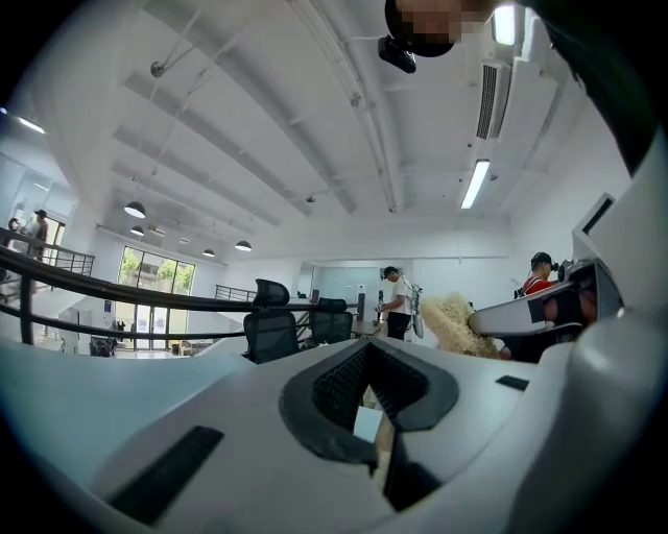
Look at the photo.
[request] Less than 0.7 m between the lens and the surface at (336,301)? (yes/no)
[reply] no
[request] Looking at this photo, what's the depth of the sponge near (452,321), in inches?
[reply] 5.4 in
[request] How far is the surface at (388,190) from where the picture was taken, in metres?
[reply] 3.053 m
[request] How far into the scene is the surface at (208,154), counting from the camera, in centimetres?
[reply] 251.8 cm
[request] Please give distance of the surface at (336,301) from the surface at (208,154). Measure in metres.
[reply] 4.000 m
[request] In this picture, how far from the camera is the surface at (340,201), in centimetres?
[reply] 377.1 cm
